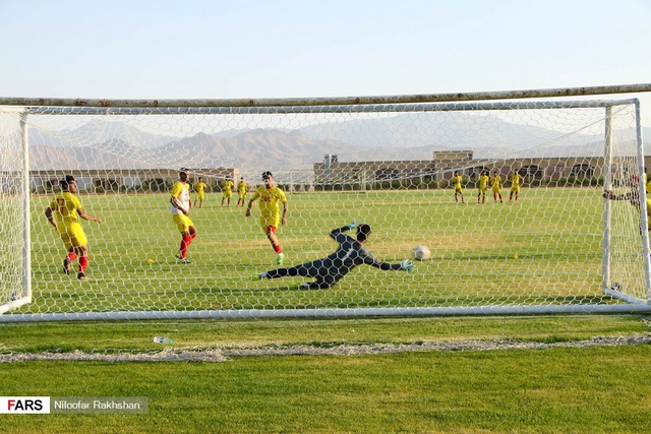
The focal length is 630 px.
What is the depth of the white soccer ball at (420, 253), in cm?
1118.8
